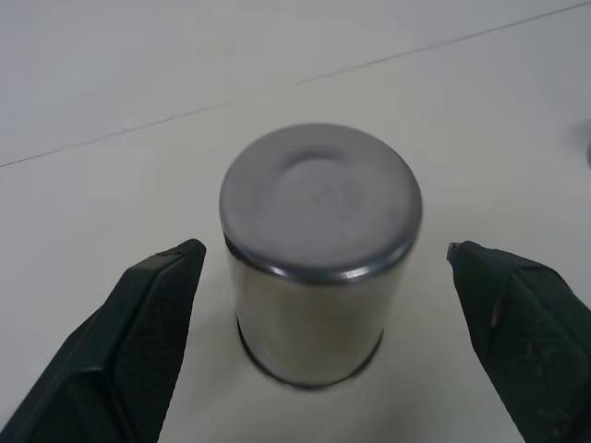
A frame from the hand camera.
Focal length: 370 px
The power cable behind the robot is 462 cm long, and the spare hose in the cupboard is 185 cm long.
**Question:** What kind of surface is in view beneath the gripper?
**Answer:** It is a plain, pale surface with a thin dark line running across it.

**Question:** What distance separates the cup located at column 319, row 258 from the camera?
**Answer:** In camera coordinates, the cup located at column 319, row 258 has a depth of 7.5 cm.

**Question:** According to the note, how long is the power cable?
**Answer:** 462 cm

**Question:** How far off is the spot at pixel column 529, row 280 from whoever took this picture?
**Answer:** From the lens, the spot at pixel column 529, row 280 is about 6.9 cm away.

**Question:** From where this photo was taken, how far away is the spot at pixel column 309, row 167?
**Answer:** The spot at pixel column 309, row 167 has a depth from the camera of 8.8 cm.

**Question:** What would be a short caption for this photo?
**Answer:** Shiny metal cylinder between dark gripper fingers

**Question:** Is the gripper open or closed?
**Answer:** It is open.

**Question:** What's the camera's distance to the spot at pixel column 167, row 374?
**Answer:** The estimated depth of the spot at pixel column 167, row 374 from the camera is 7.3 cm.

